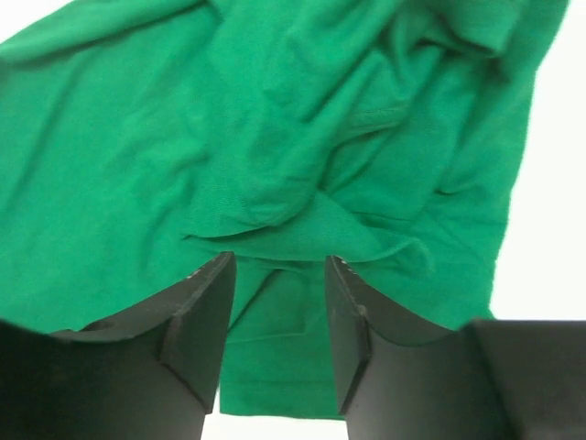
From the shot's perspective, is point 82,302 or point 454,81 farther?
point 82,302

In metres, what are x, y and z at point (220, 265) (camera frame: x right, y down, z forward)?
(-0.027, 0.015, 0.133)

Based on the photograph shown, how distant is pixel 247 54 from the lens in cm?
17.4

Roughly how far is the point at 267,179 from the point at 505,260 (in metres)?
0.144

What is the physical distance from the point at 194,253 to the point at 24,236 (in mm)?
115

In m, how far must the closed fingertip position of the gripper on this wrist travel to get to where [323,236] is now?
0.040

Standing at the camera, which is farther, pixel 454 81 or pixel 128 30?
pixel 128 30

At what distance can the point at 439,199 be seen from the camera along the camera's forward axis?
0.636ft

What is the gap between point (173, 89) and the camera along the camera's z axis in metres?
0.205

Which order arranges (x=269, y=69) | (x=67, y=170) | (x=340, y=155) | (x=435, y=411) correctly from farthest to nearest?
1. (x=67, y=170)
2. (x=340, y=155)
3. (x=269, y=69)
4. (x=435, y=411)

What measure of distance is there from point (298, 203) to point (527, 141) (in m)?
0.132

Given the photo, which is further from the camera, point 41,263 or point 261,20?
point 41,263

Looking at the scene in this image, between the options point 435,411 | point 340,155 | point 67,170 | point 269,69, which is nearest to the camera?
point 435,411

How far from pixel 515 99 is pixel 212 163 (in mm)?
153

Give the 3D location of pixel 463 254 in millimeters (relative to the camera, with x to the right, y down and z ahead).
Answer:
(93, 16, 195)

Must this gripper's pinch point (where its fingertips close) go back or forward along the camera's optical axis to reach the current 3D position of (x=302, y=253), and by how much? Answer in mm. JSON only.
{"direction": "forward", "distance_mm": 35}

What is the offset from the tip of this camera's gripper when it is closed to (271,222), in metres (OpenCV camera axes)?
(-0.004, -0.018, 0.020)

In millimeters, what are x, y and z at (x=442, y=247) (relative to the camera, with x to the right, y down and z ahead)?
(82, 12, 197)

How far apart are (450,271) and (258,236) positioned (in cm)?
10.7

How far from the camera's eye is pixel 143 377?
6.4cm

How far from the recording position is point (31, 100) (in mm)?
216

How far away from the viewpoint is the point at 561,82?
7.45 inches

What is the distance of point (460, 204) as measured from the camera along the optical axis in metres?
0.191

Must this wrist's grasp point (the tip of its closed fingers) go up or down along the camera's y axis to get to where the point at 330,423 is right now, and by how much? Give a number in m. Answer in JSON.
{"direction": "down", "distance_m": 0.106}

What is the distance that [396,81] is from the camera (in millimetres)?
161

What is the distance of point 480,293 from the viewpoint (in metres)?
0.196

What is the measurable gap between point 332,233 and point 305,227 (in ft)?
0.047
